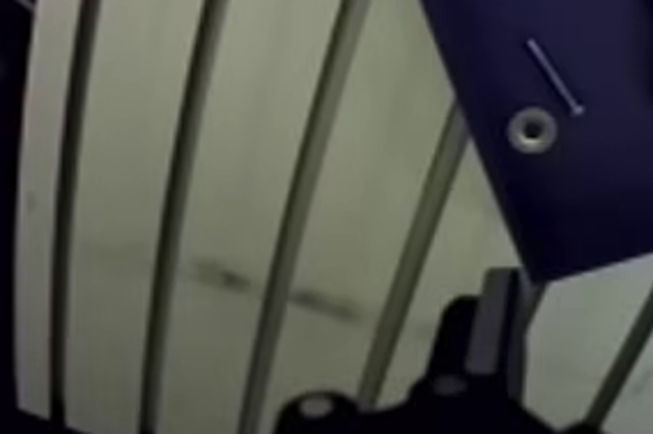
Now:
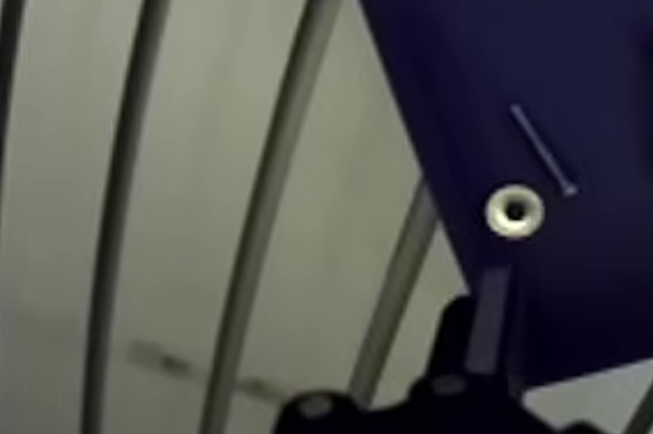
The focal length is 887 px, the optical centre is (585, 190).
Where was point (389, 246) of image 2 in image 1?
[425, 166]
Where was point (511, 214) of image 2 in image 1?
[529, 133]
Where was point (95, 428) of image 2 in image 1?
[158, 348]
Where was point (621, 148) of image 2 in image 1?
[621, 75]
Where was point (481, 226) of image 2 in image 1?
[504, 143]
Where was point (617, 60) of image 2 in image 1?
[615, 1]
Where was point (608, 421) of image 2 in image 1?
[616, 321]
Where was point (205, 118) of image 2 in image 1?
[267, 60]
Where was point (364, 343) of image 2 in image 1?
[403, 254]
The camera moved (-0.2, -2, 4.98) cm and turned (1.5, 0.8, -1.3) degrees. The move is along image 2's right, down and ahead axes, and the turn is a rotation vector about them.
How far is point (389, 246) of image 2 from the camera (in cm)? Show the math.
Match in image 1: (425, 166)
Lens distortion: small
Corrected for the turn = (425, 166) rotated by (-1.5, -0.8, 1.3) degrees = (413, 185)
Parallax in y = 185 - 246 = -61 px
Pixels from centre = 185 - 190 = -5 px
Depth = (focal length × move down - pixels from centre × move ahead) / parallax = (887 × (-2) - (-5) × 4.98) / (-61) = (-1774 - (-24.9)) / (-61) = -1749.1 / (-61) = 28.7 cm
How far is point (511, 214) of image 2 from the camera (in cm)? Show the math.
Match in image 1: (529, 133)
Lens distortion: small
Corrected for the turn = (529, 133) rotated by (-1.5, -0.8, 1.3) degrees = (518, 155)
Parallax in y = 155 - 214 = -59 px
Pixels from centre = 155 - 190 = -35 px
Depth = (focal length × move down - pixels from centre × move ahead) / parallax = (887 × (-2) - (-35) × 4.98) / (-59) = (-1774 - (-174.3)) / (-59) = -1599.7 / (-59) = 27.1 cm
